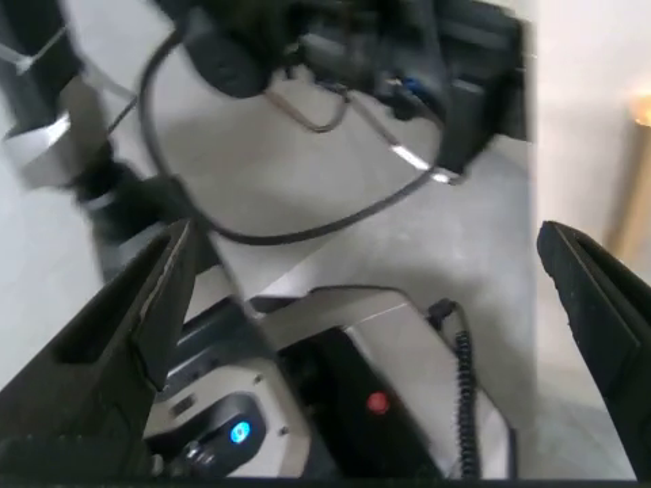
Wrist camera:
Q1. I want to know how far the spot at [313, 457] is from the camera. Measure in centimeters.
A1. 47 cm

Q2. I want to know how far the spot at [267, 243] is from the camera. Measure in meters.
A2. 0.96 m

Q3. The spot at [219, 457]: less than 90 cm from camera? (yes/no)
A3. yes

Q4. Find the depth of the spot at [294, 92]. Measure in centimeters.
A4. 80 cm

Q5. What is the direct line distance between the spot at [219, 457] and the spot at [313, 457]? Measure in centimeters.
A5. 10 cm

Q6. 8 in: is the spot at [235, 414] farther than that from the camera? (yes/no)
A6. yes

